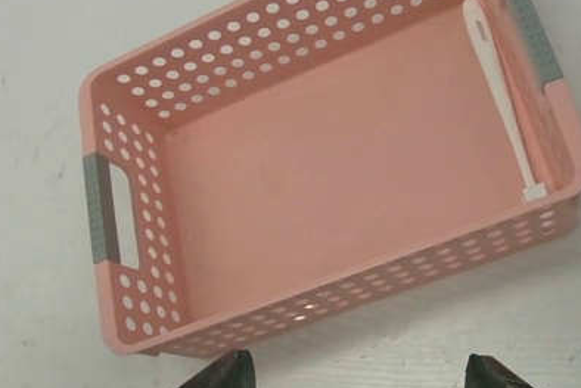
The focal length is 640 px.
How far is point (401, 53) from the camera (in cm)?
46.4
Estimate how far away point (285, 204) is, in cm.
46.4
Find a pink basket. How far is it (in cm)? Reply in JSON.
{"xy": [298, 129], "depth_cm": 47.6}
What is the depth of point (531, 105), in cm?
39.1
